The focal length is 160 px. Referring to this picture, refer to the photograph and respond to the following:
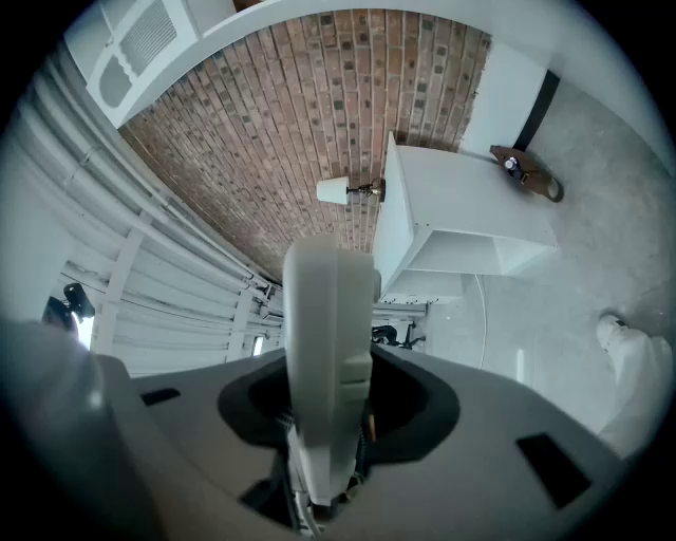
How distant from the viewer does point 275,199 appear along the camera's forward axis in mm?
1099

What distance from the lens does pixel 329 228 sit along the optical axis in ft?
4.58

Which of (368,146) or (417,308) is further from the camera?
(417,308)

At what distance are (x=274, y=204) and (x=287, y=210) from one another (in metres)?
0.12

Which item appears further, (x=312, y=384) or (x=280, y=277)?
(x=280, y=277)

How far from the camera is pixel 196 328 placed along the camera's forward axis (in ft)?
5.36

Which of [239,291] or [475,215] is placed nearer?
[475,215]

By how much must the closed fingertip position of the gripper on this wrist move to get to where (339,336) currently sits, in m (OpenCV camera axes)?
(0.007, -0.025, -0.043)

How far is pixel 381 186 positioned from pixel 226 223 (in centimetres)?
153.8

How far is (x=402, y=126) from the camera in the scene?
0.56m

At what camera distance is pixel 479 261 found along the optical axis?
2.114ft

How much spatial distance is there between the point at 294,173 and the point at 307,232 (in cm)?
65.2

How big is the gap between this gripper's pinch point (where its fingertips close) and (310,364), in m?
0.05

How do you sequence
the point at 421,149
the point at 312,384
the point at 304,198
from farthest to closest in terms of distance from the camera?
the point at 304,198
the point at 421,149
the point at 312,384

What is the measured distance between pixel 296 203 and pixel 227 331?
2.34 m

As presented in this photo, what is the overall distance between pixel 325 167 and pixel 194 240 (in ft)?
4.83

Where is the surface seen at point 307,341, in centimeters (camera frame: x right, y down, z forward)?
(-1.2, 3.0, 6.1)

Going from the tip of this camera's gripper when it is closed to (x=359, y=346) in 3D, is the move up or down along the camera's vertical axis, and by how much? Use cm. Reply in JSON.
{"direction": "up", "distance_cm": 1.9}

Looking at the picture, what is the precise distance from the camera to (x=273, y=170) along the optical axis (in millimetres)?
863

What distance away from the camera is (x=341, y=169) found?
84.0 cm

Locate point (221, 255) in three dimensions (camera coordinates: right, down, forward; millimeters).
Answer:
(-1393, -165, 1647)

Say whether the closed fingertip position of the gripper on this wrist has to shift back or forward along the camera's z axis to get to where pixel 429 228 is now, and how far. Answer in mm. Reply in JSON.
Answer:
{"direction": "forward", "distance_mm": 298}

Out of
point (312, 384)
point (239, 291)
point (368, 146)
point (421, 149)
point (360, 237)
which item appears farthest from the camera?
point (239, 291)

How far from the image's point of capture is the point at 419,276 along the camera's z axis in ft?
3.83

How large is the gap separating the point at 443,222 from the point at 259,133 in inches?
37.33

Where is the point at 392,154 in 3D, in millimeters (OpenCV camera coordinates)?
(226, -479, 566)

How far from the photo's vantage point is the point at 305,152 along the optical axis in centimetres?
75.0
